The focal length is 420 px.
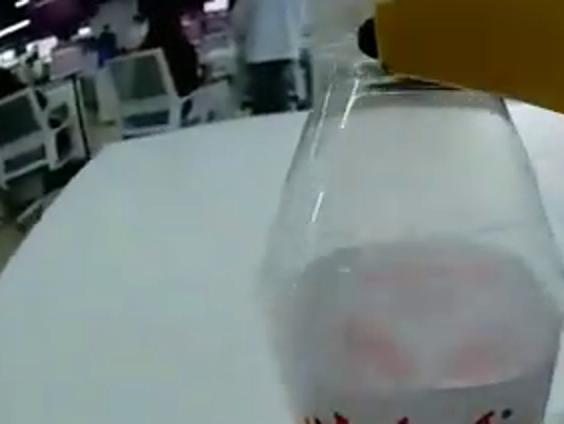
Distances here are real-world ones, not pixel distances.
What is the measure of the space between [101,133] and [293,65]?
1.647m

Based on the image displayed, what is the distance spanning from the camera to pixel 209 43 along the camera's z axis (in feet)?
10.286

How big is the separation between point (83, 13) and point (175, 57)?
1199mm

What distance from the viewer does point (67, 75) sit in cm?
296.8

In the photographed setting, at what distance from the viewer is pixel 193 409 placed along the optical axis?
0.836ft

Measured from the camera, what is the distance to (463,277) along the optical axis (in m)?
0.056

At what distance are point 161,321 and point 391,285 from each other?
319mm

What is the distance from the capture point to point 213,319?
13.26 inches

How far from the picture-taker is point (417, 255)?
2.28 inches

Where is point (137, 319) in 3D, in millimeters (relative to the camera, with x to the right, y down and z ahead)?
(-132, 87, 351)

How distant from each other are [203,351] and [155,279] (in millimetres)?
125

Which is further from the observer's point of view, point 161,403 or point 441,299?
point 161,403

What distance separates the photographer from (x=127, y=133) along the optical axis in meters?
2.672

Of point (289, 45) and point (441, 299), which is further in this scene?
point (289, 45)

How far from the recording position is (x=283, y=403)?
0.822ft

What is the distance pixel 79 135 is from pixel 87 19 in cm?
94.4

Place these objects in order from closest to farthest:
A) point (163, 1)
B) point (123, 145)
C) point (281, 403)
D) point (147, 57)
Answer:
point (281, 403), point (123, 145), point (147, 57), point (163, 1)

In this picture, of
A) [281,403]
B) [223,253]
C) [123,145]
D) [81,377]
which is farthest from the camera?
[123,145]

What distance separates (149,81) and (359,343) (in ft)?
8.660

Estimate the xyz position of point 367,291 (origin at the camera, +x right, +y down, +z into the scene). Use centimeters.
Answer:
(1.2, 1.1, 6.0)

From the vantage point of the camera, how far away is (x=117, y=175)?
2.376 ft

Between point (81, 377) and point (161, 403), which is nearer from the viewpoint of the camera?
point (161, 403)

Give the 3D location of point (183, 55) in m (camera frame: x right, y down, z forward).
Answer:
(-0.670, -0.983, 2.520)
